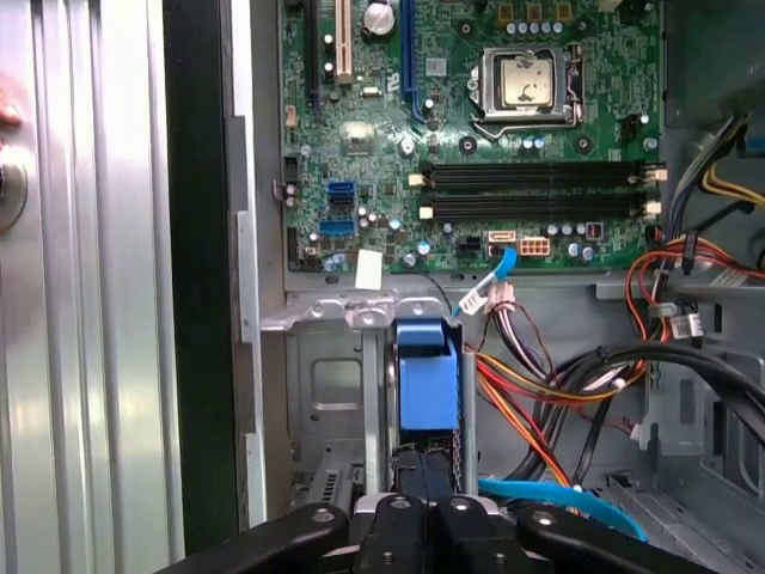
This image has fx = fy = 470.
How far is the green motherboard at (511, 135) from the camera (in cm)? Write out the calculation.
True size ≈ 25.1 cm
Endpoints: (283, 135), (659, 135)
Size in pixels = 659 − 283 = 376 px
Distance from the camera = focal length × true size / size in pixels = 470 × 25.1 / 376 = 31.4 cm
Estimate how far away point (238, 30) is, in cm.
16.1
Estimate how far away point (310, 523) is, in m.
0.107
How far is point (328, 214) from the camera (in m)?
0.317
